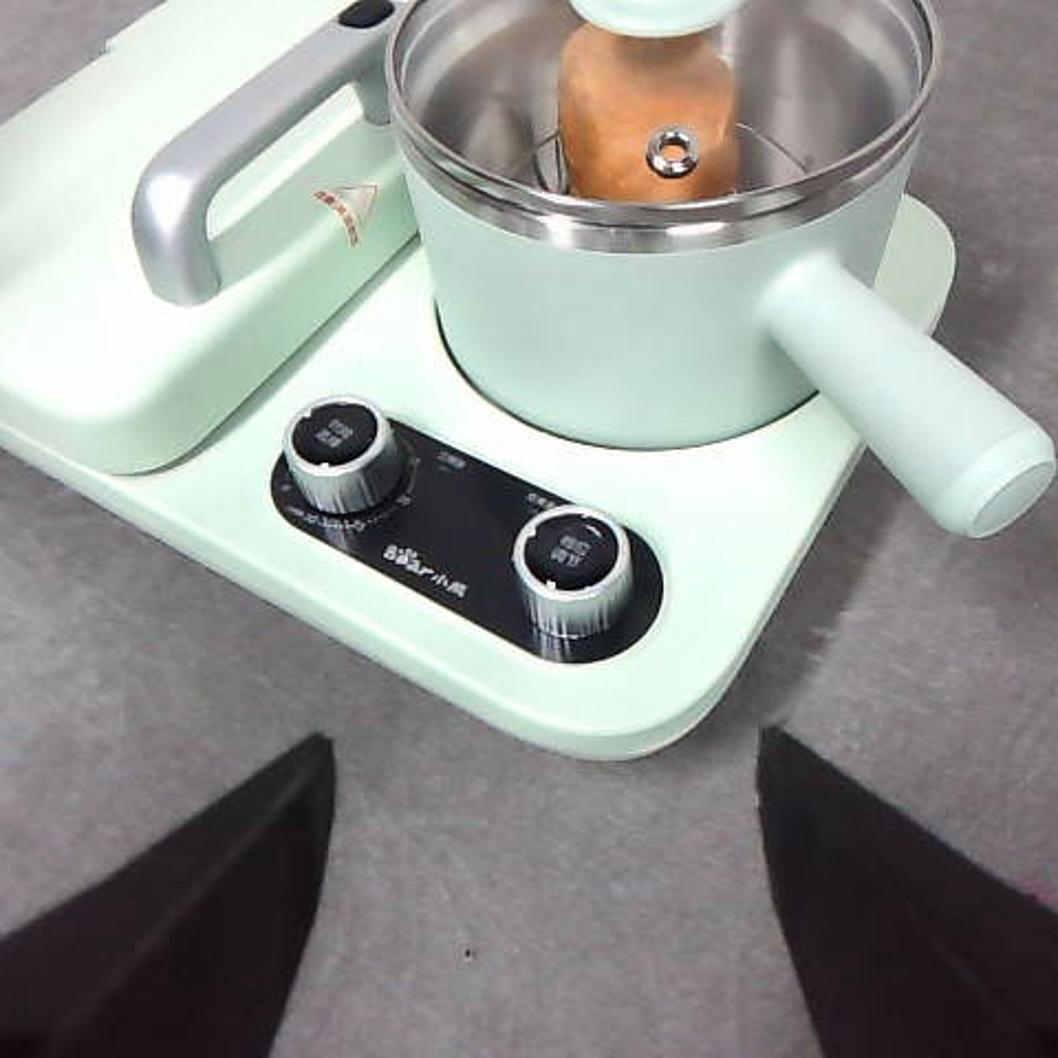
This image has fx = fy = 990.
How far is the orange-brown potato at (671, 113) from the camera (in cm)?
29.4
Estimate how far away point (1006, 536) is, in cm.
35.6
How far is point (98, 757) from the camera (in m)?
0.33
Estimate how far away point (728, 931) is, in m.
0.29
